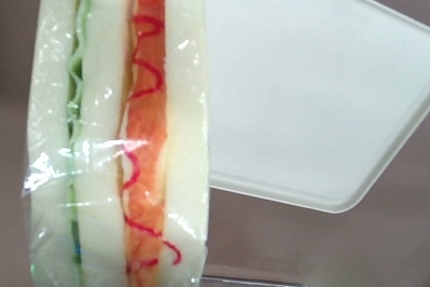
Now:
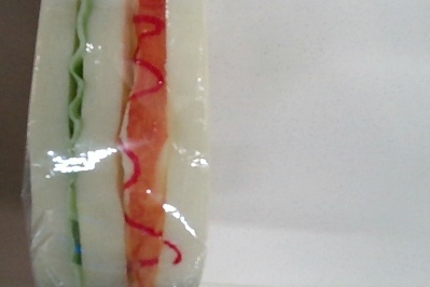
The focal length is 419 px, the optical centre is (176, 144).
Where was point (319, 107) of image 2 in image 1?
[245, 61]
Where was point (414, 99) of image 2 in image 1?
[288, 67]
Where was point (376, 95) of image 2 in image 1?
[272, 61]
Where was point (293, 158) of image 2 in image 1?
[226, 87]
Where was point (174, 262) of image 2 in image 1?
moved
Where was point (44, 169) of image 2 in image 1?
moved
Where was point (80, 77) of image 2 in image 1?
moved
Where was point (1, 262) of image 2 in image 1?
hidden
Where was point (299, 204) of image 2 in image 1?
[222, 115]
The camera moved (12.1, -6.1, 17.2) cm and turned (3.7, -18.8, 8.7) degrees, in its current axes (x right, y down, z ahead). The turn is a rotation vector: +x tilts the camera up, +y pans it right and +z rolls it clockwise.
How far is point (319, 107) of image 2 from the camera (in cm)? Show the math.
In image 1: (245, 61)
Lens distortion: small
Without the rotation = (245, 61) rotated by (-3.7, 18.8, -8.7) degrees = (384, 60)
Shift in x = 384 − 319 = 65 px
Pixels from centre = 384 − 176 = 208 px
Depth = (focal length × move right − pixels from centre × move ahead) ÷ shift = (419 × 12.1 − 208 × 17.2) ÷ 65 = (5069.9 − 3577.6) ÷ 65 = 1492.3 ÷ 65 = 23.0 cm
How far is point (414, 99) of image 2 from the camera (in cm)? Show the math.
In image 1: (288, 67)
Lens distortion: small
Without the rotation = (288, 67) rotated by (-3.7, 18.8, -8.7) degrees = (439, 55)
Shift in y = 55 − 99 = -44 px
Pixels from centre = 55 − 144 = -89 px
Depth = (focal length × move down − pixels from centre × move ahead) ÷ shift = (419 × (-6.1) − (-89) × 17.2) ÷ (-44) = (-2555.9 − (-1530.8)) ÷ (-44) = -1025.1 ÷ (-44) = 23.3 cm
